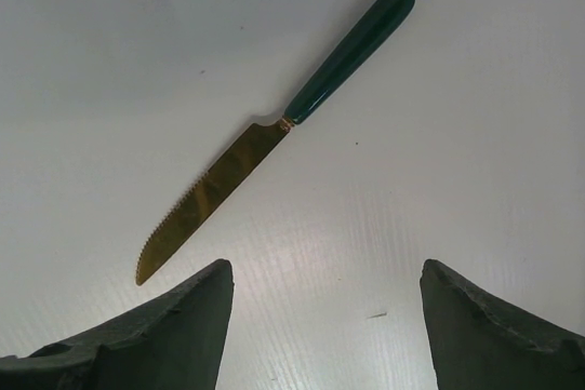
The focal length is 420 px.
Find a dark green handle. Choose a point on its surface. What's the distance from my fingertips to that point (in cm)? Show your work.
Where the fingertips would meet: at (325, 267), depth ≈ 14.9 cm
Dark green handle: at (394, 5), depth ≈ 19.2 cm
Ahead = object depth - fingertip depth = 19.2 - 14.9 = 4.3 cm
Right of the fingertips ≈ 3.1 cm
Down from the fingertips ≈ -11.5 cm
Total distance = √(ahead² + right² + down²) = √(4.3² + 3.1² + (-11.5)²) = 12.7 cm
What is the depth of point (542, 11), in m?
0.22
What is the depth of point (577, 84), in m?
0.24
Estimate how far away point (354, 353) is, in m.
0.28
